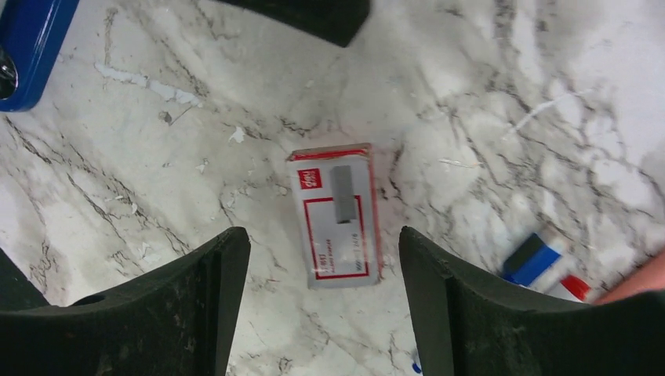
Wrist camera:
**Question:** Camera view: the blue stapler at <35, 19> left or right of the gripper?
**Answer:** Left.

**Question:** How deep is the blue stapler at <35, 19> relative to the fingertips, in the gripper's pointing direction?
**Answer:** Around 73 millimetres.

